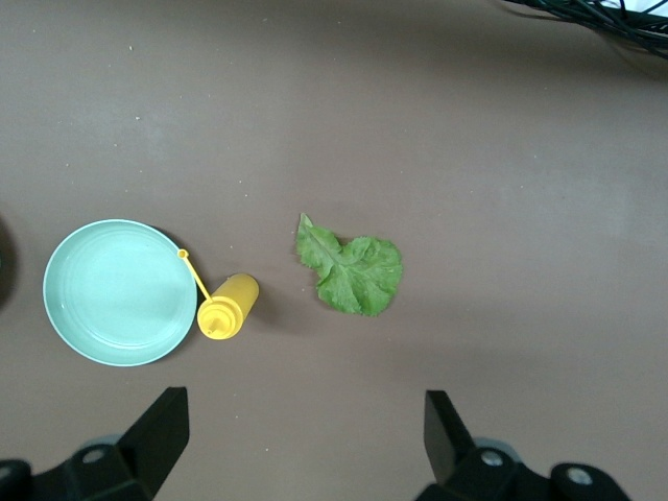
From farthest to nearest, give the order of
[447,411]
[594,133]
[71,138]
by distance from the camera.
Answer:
[594,133]
[71,138]
[447,411]

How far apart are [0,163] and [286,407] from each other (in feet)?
1.669

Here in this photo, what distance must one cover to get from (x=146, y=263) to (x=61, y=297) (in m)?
0.121

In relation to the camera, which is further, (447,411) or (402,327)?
(402,327)

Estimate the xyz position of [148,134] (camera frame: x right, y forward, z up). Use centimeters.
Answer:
(-24.9, 53.3, 15.7)

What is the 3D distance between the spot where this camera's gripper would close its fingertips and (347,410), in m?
0.463

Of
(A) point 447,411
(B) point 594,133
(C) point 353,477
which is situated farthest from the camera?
(C) point 353,477

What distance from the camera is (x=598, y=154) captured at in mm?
566

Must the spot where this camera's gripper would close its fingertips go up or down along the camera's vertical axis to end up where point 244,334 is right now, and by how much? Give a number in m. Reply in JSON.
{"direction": "down", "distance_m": 0.057}

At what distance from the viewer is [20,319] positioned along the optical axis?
1.814 ft

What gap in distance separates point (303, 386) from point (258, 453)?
0.404ft

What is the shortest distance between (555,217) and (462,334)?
21.4 cm

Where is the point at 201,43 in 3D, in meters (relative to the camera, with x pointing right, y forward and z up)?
(-0.176, 0.523, 0.273)

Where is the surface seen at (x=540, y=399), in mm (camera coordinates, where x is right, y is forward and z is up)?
(308, 607, -222)

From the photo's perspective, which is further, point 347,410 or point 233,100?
point 347,410

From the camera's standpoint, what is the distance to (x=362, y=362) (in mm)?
585

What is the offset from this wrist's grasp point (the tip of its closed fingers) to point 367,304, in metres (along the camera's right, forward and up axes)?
(0.055, 0.403, -0.013)

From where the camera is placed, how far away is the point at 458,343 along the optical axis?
0.589 meters

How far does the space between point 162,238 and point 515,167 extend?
1.609 ft

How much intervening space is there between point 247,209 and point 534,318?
0.443m

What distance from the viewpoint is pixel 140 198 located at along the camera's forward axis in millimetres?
542

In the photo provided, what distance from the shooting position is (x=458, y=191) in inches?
22.14

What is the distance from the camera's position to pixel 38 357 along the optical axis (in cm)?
56.0

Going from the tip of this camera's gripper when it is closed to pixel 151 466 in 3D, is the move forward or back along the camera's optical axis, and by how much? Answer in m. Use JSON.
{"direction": "back", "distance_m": 0.043}

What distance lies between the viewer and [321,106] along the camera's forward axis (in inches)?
21.23

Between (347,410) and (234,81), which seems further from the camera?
(347,410)

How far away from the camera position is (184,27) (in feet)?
1.703
